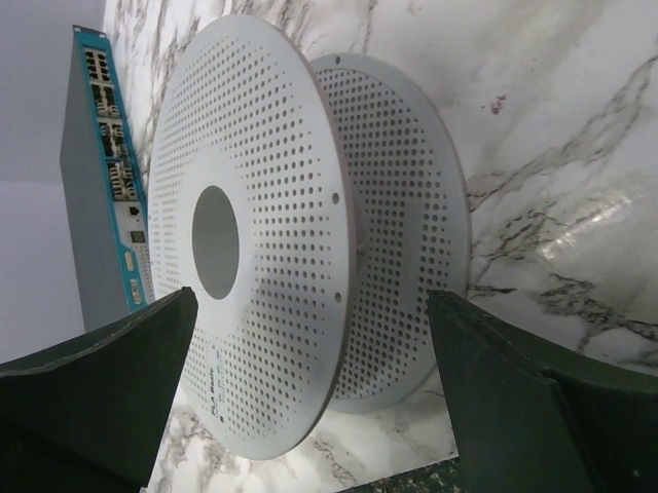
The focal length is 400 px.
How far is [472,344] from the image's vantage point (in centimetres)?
11.2

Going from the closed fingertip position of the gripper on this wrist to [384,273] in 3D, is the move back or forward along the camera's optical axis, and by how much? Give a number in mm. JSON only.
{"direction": "forward", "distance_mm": 48}

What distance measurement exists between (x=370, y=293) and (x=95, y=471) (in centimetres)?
14.1

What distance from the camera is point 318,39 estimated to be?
0.741ft

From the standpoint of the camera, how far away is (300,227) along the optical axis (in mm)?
135

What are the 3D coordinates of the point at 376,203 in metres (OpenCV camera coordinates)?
(0.022, -0.023, 0.198)

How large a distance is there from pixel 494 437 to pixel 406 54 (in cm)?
15.7

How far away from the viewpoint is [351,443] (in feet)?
0.74

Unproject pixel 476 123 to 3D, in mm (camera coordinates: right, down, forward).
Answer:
(56, -50, 156)

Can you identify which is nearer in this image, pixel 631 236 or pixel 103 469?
pixel 103 469

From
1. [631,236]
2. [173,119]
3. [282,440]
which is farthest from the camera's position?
[173,119]

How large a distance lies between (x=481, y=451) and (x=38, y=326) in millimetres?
800

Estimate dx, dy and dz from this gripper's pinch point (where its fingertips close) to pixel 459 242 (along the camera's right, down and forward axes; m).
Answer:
(0.058, -0.022, 0.015)

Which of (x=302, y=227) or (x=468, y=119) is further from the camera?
(x=468, y=119)

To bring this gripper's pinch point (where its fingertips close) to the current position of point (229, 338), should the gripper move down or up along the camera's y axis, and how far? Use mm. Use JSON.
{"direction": "down", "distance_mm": 21}

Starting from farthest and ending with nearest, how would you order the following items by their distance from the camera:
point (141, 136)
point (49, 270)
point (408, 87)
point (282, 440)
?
point (49, 270) > point (141, 136) > point (408, 87) > point (282, 440)

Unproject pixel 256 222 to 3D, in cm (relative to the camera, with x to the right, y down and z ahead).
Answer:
(-2.9, -1.1, 15.8)

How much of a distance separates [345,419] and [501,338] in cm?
15.4

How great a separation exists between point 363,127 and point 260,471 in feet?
0.88

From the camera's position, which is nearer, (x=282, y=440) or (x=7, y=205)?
(x=282, y=440)

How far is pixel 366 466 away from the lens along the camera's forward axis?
217 mm

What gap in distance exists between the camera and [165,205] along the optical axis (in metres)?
0.24

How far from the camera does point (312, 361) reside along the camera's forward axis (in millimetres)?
135

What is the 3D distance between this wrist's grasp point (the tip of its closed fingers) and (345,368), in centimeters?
9.2

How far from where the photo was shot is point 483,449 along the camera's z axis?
0.10 meters

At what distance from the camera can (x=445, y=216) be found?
0.549 ft

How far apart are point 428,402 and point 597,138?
0.13 m
